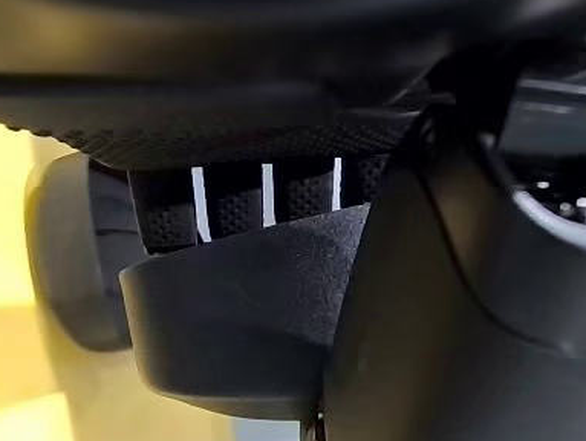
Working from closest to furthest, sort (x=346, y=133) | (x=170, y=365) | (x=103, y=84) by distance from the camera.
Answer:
(x=103, y=84)
(x=346, y=133)
(x=170, y=365)

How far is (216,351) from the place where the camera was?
116mm

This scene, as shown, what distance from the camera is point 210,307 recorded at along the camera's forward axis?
4.54 inches

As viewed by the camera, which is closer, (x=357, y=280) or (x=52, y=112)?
(x=52, y=112)

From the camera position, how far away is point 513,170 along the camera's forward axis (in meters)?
0.068

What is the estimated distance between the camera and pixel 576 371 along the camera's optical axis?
0.225ft

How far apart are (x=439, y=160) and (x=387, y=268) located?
2.2 centimetres

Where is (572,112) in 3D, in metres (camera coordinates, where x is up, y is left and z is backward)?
(0.015, -0.038, -0.065)

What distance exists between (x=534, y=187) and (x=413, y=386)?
3.9 cm

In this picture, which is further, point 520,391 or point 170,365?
point 170,365

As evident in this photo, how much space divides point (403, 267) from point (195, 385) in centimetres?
6.8

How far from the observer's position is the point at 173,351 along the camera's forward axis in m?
0.120

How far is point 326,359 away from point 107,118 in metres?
0.071

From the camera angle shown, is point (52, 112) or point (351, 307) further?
point (351, 307)

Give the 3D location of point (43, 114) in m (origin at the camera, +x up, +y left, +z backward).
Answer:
(0.016, 0.037, -0.066)

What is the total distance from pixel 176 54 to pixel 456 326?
5.7 cm

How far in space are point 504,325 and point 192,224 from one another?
0.084 meters

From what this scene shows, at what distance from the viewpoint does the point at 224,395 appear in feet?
0.386

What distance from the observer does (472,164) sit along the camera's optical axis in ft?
0.222

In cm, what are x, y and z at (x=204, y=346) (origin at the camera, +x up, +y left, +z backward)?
(-3.2, 2.3, -11.7)

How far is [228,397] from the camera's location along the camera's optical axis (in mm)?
118

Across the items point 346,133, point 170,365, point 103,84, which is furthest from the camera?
point 170,365

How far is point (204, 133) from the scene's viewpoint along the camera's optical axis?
78 millimetres
